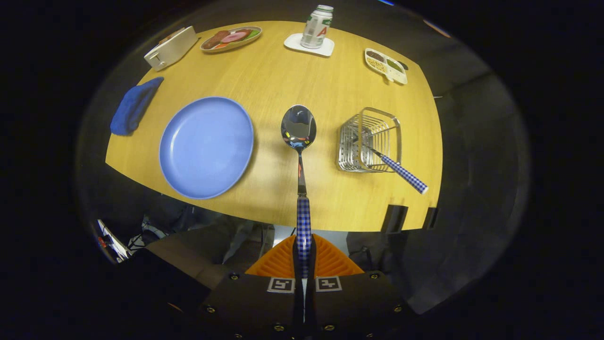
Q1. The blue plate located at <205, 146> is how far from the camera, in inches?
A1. About 9.8 inches

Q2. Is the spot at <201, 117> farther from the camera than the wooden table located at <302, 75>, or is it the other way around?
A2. The wooden table located at <302, 75>

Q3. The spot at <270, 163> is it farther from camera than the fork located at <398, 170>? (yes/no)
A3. Yes

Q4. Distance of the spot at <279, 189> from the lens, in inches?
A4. About 11.1 inches

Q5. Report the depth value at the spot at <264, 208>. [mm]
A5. About 279 millimetres

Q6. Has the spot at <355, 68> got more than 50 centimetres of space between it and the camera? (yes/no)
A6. No

